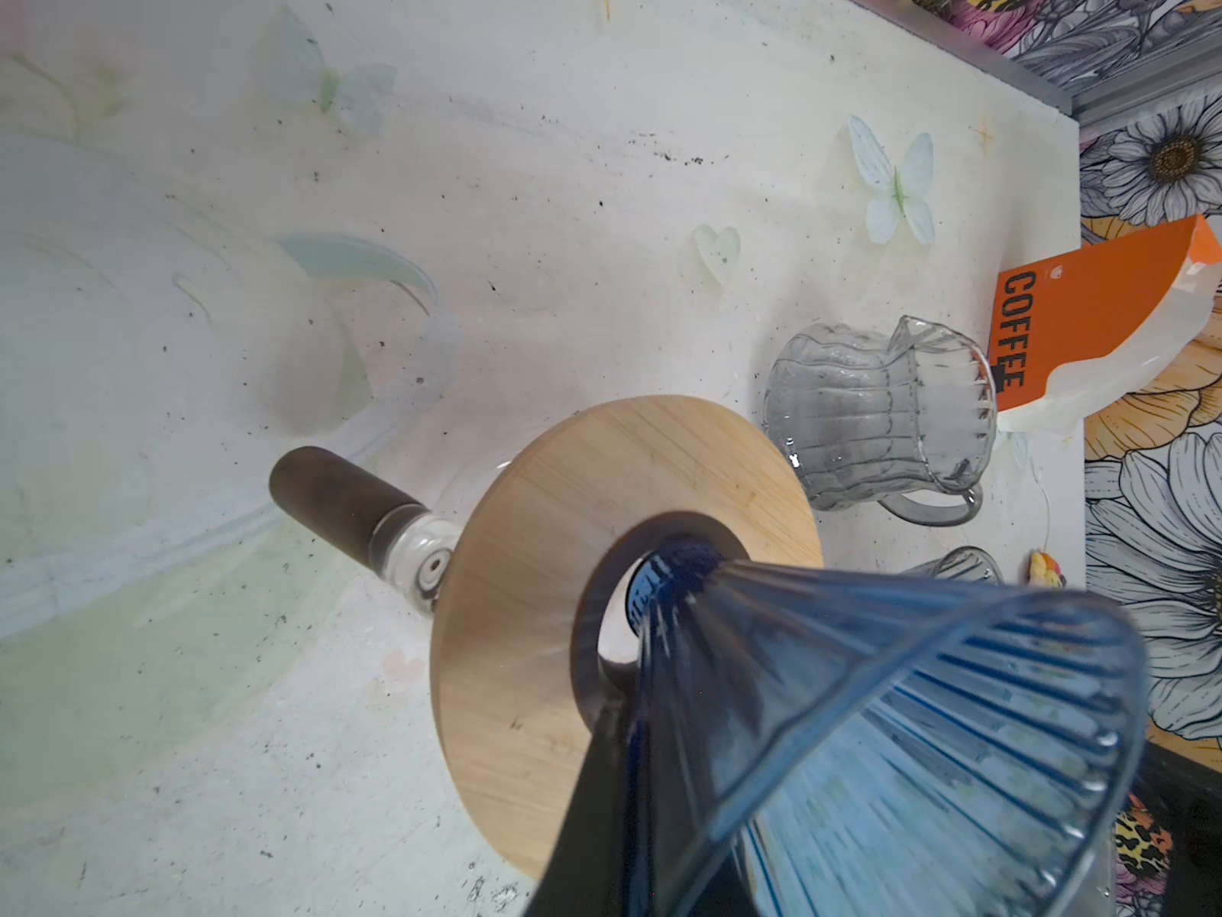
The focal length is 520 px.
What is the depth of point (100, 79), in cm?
16.7
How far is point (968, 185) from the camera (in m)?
0.441
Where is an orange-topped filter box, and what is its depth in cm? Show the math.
Location: (1095, 316)
Edge pixels: (1084, 247), (1127, 392)
Apparent size = √((1127 − 1084)² + (392 − 247)²) = 151 px
Physical size ≈ 11.1 cm
Distance = focal length × physical size / apparent size = 520 × 11.1 / 151 = 38.2 cm
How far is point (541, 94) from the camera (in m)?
0.244
